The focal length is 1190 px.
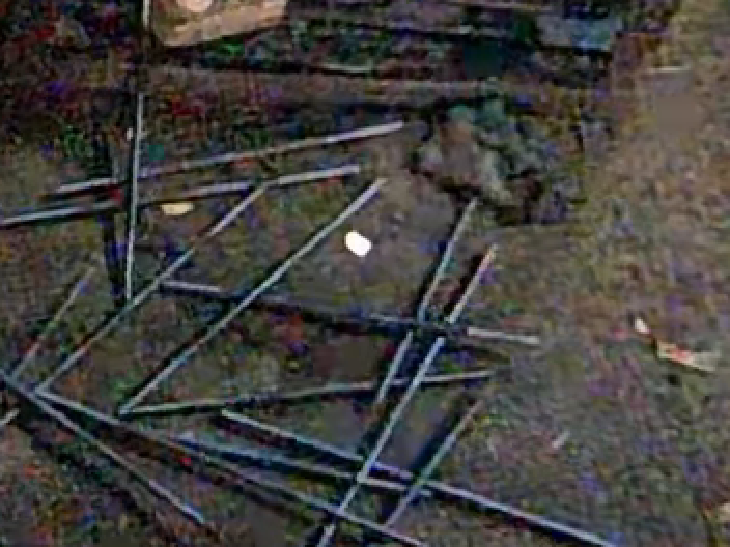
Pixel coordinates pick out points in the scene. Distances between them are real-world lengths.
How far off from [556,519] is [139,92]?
0.47m

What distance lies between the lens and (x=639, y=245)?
109.1 centimetres

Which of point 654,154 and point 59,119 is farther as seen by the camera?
point 654,154

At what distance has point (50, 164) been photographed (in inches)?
37.20

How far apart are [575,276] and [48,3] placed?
1.600 feet

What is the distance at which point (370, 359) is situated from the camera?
97.3 centimetres

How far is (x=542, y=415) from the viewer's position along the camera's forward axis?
996mm

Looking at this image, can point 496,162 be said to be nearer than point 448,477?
No

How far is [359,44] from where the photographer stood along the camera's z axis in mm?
1047

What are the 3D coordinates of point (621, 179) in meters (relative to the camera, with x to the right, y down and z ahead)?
(0.208, -0.082, 1.102)

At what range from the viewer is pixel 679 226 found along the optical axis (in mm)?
1107

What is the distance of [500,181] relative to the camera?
3.475 feet

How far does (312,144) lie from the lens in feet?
3.34

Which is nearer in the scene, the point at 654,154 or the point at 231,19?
the point at 231,19

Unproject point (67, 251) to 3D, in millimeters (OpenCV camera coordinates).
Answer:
(-239, -17, 942)

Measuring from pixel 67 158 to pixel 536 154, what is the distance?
15.67 inches

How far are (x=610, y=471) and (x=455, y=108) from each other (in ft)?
1.04

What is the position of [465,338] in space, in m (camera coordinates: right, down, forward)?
(0.074, 0.051, 0.998)

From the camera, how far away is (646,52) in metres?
1.13

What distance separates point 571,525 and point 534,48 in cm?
40.5

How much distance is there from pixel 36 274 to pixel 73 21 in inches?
8.33
